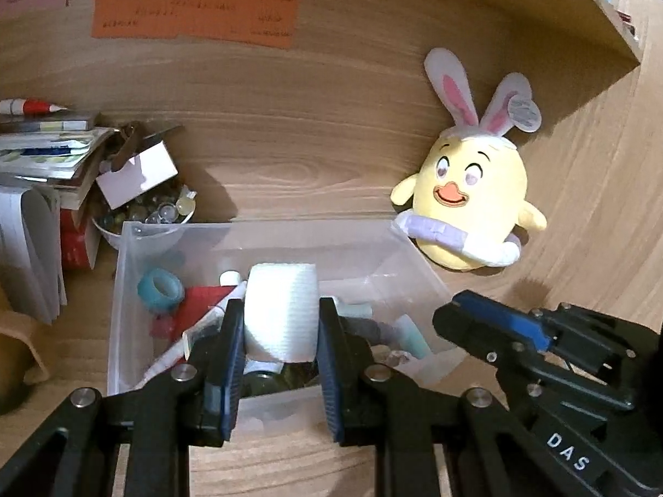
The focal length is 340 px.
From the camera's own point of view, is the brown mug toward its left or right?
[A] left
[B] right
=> [A] left
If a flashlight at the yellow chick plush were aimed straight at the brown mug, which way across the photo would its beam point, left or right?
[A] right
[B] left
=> [B] left
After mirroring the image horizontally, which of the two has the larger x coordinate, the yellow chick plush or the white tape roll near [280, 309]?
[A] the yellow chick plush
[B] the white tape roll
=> [B] the white tape roll
